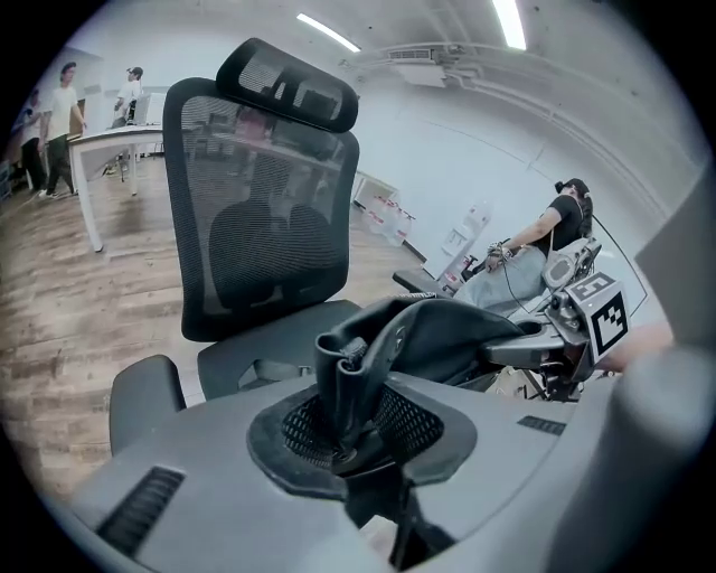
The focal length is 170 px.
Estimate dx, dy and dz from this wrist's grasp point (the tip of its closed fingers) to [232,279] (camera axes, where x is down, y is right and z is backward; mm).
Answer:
(-66, -277, -201)

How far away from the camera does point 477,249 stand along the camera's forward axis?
7.025 feet

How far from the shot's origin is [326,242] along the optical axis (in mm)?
474

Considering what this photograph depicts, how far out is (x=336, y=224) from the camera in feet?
1.59

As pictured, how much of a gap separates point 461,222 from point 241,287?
260.9 centimetres

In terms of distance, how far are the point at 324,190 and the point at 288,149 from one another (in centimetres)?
14.4

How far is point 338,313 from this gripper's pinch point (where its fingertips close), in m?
0.43

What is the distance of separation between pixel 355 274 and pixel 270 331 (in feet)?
4.05

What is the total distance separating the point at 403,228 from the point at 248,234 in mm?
2660

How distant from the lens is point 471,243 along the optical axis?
6.910 ft

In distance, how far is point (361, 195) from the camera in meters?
3.53

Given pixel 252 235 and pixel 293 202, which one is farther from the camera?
pixel 293 202

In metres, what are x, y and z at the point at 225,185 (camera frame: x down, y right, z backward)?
(-0.193, -0.257, -0.248)

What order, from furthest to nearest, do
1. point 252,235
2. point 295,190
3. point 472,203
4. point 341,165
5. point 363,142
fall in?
point 363,142
point 472,203
point 341,165
point 295,190
point 252,235

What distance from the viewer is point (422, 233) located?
106.43 inches

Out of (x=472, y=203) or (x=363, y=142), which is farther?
(x=363, y=142)

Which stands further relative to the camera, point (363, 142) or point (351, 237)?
point (363, 142)

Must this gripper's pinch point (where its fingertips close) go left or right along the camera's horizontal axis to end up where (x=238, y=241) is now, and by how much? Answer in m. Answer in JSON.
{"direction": "left", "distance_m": 0.255}

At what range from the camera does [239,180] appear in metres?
0.27

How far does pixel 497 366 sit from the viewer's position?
6.97 inches

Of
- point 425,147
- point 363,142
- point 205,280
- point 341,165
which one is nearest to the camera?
point 205,280

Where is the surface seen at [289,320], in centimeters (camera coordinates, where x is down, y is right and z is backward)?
(10.0, -19.4, -44.7)

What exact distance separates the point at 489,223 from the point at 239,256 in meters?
2.80

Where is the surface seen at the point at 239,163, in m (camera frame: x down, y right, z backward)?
(-0.242, -0.237, -0.253)

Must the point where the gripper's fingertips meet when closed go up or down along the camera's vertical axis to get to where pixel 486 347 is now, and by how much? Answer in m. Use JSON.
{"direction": "down", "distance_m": 0.024}

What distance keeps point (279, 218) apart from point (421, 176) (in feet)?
10.13

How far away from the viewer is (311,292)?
1.686 ft
